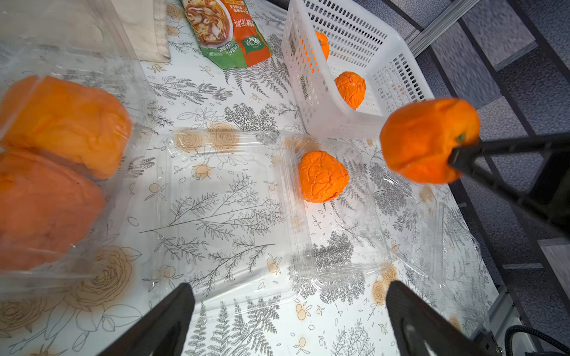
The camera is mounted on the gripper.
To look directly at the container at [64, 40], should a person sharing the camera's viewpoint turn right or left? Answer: Left.
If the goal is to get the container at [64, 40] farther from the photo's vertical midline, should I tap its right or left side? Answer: Right.
